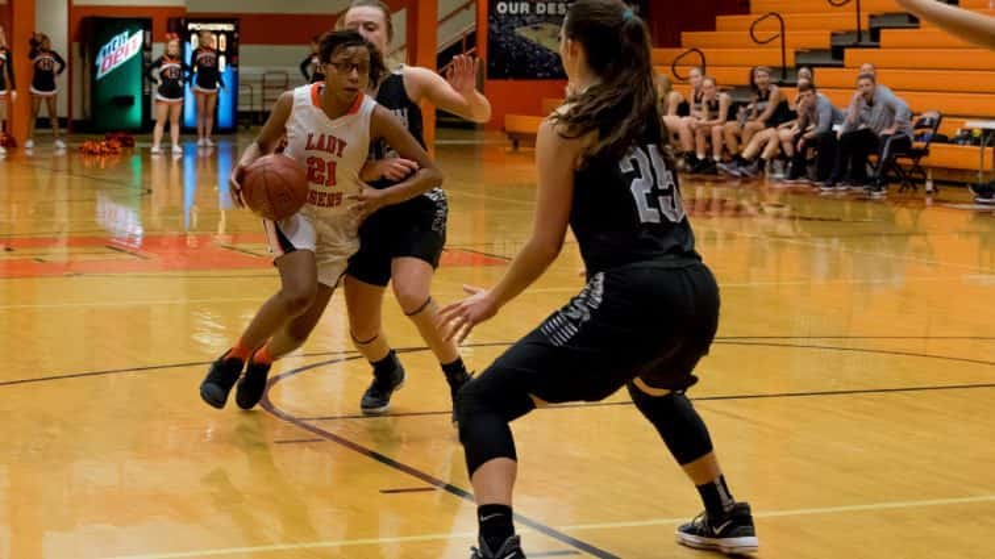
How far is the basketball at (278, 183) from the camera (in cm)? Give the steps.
Edge pixels: (240, 188), (309, 187)
True size ≈ 25.7 cm
Apparent size = √((309 - 240)² + (188 - 187)²) = 69 px
Focal length ≈ 1670 px
Distance = focal length · true size / apparent size = 1670 · 25.7 / 69 = 622.0 cm
